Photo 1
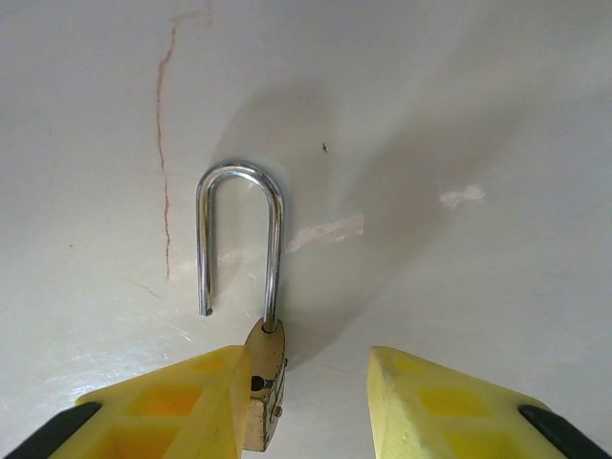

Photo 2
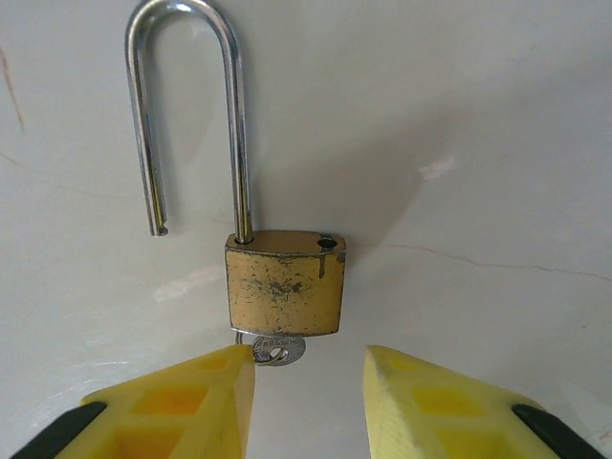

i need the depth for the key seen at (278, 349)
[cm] 10.9 cm
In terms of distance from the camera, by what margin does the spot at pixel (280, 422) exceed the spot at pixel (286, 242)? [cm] 4.5 cm
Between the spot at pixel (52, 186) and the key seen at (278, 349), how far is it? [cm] 7.4 cm
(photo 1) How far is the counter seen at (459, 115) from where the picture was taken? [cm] 8.7 cm
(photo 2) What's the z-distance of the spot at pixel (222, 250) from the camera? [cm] 10.3 cm
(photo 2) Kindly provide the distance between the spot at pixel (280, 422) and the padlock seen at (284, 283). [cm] 7.7 cm
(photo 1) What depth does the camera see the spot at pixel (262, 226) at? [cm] 10.6 cm
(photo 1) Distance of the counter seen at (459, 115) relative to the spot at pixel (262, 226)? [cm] 5.8 cm
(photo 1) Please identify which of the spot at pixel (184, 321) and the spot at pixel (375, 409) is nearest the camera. The spot at pixel (375, 409)
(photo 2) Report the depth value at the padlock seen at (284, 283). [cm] 9.0 cm
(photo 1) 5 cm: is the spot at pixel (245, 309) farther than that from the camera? Yes
